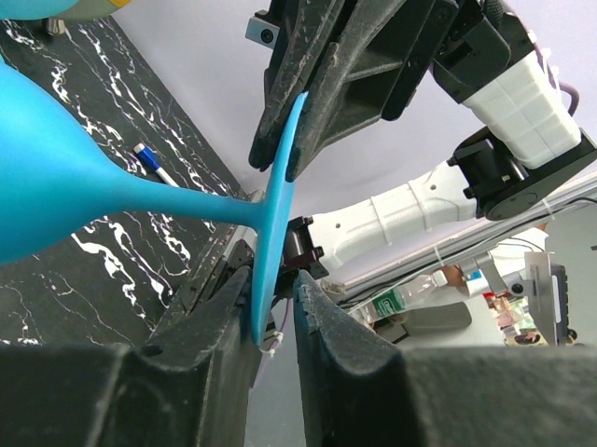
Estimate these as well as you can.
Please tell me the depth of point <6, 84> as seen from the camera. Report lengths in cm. 11.0 centimetres
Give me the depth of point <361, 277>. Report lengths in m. 0.871 metres
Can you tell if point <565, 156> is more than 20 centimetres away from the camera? Yes
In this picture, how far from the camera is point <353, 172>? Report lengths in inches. 31.0 inches
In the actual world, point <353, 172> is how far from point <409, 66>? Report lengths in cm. 62.0 centimetres
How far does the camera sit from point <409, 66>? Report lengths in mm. 170 millimetres
